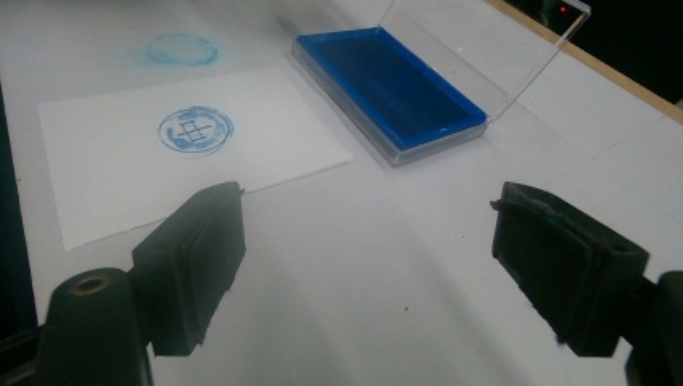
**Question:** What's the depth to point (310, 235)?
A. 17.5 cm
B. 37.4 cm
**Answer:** A. 17.5 cm

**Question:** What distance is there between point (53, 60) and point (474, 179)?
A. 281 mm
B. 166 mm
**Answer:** A. 281 mm

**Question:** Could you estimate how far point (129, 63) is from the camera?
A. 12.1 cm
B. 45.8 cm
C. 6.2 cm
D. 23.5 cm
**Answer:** D. 23.5 cm

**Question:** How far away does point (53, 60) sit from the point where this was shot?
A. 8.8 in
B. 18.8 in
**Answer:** A. 8.8 in

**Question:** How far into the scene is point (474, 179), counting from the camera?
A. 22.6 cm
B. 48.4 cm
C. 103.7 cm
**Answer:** A. 22.6 cm

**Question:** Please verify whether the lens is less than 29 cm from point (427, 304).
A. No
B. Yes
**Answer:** B. Yes

